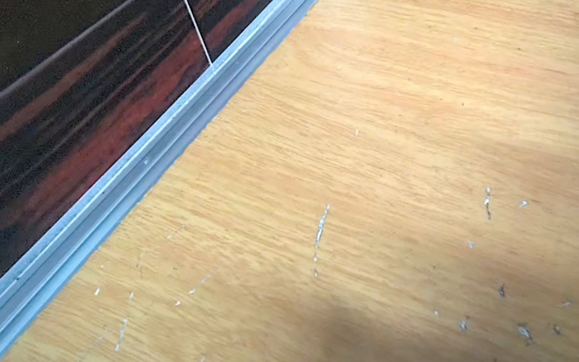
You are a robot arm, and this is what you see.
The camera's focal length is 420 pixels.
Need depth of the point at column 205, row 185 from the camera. 0.245 m.
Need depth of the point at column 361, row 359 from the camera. 0.167 m.
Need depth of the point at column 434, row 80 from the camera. 0.252 m.
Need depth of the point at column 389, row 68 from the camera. 0.269 m.
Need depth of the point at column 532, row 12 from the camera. 0.272 m.
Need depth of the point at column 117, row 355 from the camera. 0.196 m.
